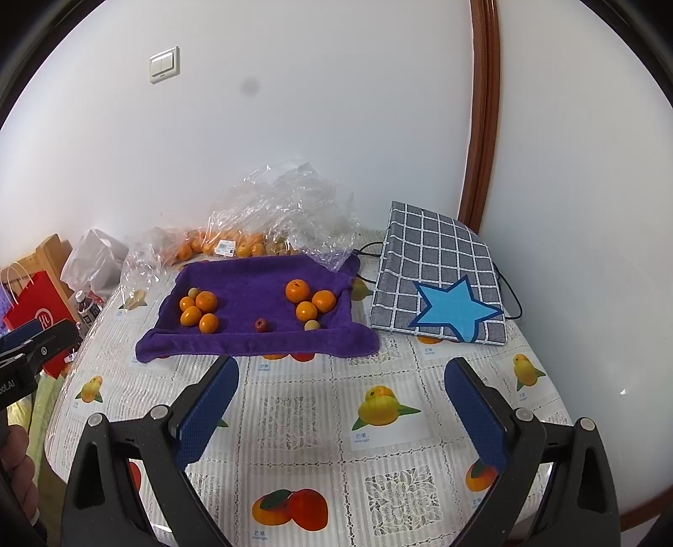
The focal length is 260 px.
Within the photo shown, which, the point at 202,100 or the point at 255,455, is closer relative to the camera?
the point at 255,455

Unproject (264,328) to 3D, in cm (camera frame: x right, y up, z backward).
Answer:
(-11.9, -6.6, -38.8)

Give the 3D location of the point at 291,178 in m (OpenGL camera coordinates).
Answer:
(-0.120, 0.256, -0.573)

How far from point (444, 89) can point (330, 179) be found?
390 millimetres

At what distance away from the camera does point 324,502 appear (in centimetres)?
20.7

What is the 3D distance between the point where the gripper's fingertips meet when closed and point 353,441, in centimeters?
20.2

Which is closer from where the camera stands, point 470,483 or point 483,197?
point 470,483

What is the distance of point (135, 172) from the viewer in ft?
1.660

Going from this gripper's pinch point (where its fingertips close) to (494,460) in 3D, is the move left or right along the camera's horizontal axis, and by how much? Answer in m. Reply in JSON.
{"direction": "right", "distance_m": 0.047}

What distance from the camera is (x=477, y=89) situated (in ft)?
1.474

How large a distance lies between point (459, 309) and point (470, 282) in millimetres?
81

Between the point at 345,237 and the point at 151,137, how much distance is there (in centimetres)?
59.3

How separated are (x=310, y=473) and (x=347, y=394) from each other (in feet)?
0.391

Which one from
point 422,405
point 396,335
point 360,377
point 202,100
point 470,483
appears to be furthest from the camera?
point 202,100

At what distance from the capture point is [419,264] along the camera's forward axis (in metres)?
0.494

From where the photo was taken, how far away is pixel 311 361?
364mm

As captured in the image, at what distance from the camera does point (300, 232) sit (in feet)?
1.741

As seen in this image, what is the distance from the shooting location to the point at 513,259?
0.522 meters

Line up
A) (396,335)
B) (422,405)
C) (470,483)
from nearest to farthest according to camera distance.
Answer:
1. (470,483)
2. (422,405)
3. (396,335)

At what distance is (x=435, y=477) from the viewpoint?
0.223 metres

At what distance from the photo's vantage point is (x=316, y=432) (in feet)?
0.905

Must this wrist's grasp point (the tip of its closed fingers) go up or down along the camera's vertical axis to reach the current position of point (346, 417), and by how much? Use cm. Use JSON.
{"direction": "down", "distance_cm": 12.6}

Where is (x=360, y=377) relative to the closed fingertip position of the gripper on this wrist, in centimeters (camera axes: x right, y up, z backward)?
(2.5, -9.0, -21.2)

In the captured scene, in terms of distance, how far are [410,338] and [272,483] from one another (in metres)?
0.289

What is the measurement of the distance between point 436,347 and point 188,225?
0.694 metres

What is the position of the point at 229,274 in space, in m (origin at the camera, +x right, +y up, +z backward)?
(-0.232, 0.023, -0.503)

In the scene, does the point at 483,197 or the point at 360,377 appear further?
the point at 483,197
